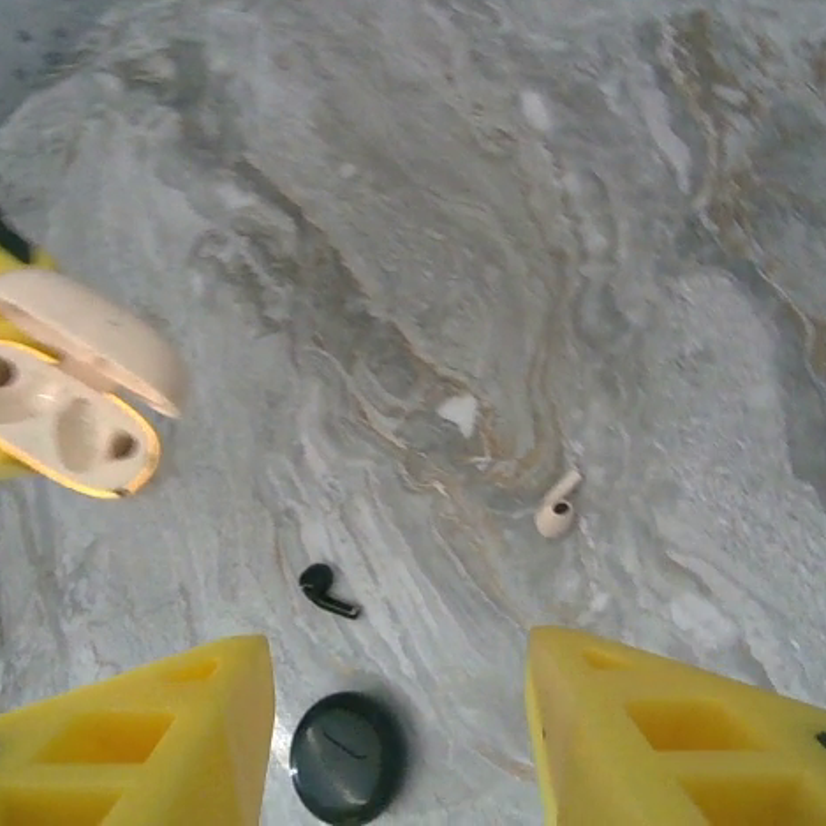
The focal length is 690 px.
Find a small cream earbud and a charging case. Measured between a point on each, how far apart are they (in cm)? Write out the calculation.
Small cream earbud: at (555, 516), depth: about 27.6 cm
Charging case: at (46, 407), depth: about 15.8 cm
Offset in the image plane: about 15.2 cm
Depth offset = 27.6 - 15.8 = 11.8 cm
Straight-line distance = sqrt(offset in the image plane^2 + depth offset^2) = sqrt(15.2^2 + 11.8^2) = 19.2 cm
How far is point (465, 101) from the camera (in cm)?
39.9
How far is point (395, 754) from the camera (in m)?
0.268
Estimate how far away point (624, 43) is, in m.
0.370
